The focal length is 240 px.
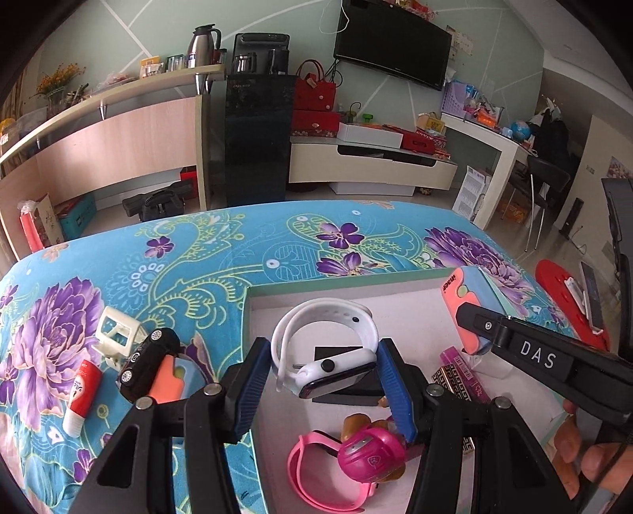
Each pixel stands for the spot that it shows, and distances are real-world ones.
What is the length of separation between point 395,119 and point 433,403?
198.2 centimetres

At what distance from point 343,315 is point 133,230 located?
35.0 cm

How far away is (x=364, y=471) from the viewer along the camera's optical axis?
0.091 metres

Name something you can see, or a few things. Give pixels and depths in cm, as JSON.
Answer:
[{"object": "floral cloth", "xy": [197, 269], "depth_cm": 25.1}, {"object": "toy black car", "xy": [148, 363], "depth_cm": 14.5}, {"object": "coral cutter", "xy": [168, 379], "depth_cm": 14.6}, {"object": "pink watch", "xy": [296, 465], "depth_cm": 12.2}, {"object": "white smartwatch", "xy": [344, 366], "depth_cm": 9.8}, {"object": "black block", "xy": [356, 394], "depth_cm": 15.1}]

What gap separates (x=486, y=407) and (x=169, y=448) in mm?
115

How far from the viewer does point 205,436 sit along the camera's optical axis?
5.4cm

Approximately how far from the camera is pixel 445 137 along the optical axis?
5.075 ft

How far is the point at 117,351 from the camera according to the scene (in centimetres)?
14.6

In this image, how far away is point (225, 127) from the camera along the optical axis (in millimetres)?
898

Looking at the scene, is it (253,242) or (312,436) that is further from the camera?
(253,242)

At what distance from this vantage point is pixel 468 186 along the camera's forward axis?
4.791 ft

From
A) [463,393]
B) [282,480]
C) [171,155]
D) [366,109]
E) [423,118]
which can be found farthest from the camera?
[423,118]

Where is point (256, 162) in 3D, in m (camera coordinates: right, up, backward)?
(-0.318, 0.578, -1.076)

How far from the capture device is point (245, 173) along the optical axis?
109.4 cm

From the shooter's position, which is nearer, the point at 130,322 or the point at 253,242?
the point at 130,322

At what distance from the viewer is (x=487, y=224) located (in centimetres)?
151.1

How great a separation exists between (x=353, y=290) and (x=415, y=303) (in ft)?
0.246

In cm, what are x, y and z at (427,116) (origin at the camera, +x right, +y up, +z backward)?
(84.5, 128.5, -147.4)
